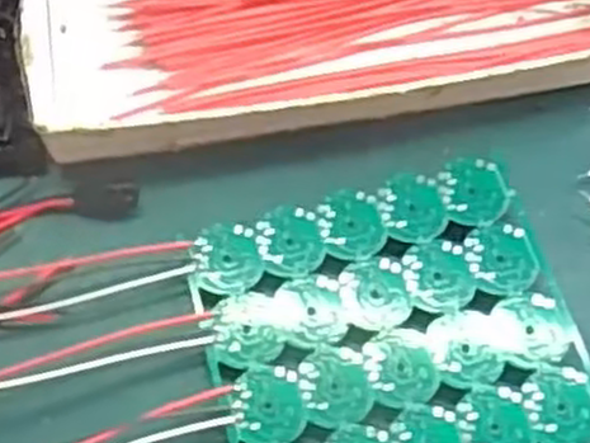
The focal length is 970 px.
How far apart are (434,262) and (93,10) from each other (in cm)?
13.8

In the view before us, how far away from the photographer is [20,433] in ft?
0.890

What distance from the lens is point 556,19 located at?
312mm

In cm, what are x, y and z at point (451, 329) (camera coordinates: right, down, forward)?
(4.3, 2.9, 26.7)

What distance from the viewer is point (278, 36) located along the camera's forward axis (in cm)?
30.8

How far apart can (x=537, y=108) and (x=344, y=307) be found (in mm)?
91

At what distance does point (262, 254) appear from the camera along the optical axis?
277mm

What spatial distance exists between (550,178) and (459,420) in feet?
0.262

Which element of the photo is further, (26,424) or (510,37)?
(510,37)

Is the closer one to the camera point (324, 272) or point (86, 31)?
point (324, 272)

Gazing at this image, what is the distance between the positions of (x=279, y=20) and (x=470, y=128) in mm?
69

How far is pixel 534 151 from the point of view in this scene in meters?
0.294

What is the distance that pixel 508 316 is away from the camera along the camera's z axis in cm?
26.9

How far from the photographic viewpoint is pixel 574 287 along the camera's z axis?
0.918 ft

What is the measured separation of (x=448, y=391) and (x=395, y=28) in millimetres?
118

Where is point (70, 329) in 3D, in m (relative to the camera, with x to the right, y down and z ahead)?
(-0.065, 0.031, 0.280)

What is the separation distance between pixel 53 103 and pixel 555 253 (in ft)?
0.515

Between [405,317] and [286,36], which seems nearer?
[405,317]

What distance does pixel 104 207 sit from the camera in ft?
0.951

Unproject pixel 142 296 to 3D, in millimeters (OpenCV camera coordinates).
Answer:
(-44, 22, 280)

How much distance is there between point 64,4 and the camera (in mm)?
315
